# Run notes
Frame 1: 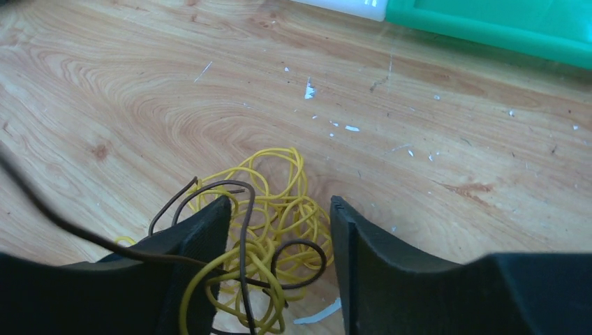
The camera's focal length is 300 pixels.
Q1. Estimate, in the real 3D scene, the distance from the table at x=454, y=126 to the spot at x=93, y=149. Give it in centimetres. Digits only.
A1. 26.6

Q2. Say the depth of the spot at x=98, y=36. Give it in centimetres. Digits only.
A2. 29.8

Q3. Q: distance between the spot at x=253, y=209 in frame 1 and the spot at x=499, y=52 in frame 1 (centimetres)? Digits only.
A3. 17.9

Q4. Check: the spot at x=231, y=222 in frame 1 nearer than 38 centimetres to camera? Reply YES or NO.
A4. YES.

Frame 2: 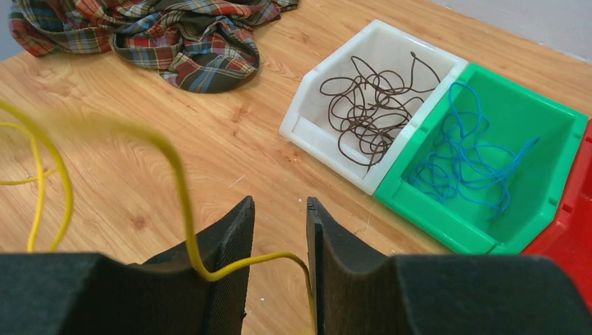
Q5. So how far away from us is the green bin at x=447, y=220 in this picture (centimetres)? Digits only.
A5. 26.2

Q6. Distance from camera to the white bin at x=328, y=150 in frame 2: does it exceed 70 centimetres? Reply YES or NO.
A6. NO.

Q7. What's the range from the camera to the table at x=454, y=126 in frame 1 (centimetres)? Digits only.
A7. 17.3

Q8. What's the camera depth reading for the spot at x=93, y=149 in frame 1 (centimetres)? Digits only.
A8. 24.2

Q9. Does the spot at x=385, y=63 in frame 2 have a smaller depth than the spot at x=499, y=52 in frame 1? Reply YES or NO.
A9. NO.

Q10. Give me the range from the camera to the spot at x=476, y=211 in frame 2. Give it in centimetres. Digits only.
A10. 31.1

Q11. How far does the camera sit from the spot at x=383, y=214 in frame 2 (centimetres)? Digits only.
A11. 30.9

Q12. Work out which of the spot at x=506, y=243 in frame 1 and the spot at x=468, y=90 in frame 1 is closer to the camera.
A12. spot at x=506, y=243 in frame 1

